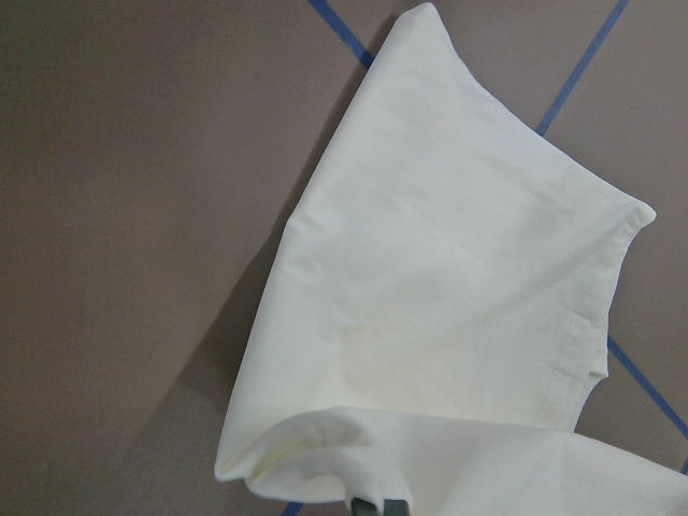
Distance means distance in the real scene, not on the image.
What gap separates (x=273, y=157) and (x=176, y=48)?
83 millimetres

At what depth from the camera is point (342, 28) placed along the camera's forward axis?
1.106 ft

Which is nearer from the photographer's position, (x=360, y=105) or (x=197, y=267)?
(x=197, y=267)

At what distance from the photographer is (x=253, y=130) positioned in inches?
12.31

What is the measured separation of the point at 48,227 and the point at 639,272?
0.504 m

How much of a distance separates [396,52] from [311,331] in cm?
20.5

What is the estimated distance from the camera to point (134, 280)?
0.286 meters

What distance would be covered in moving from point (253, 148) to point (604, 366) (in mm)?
376

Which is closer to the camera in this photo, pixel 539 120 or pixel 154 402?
pixel 154 402

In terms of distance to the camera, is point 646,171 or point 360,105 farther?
point 646,171

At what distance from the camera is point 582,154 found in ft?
1.473

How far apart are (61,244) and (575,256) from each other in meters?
0.398

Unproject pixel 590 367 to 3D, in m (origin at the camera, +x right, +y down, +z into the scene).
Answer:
(0.226, 0.097, 0.458)

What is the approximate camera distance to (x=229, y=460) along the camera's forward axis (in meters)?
0.278

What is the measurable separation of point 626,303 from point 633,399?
0.324 ft

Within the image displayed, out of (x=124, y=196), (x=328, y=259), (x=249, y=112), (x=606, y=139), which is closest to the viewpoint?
(x=124, y=196)

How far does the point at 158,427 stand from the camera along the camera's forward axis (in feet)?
0.968

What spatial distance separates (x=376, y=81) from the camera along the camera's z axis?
34.9 cm

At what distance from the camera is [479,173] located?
1.284 feet

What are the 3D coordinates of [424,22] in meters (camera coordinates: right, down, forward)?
(0.058, -0.175, 0.365)

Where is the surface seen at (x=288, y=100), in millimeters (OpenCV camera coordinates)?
(-36, -103, 322)

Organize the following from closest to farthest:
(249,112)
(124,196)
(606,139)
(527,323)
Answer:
(124,196) → (249,112) → (527,323) → (606,139)

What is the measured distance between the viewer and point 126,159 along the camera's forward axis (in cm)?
28.1
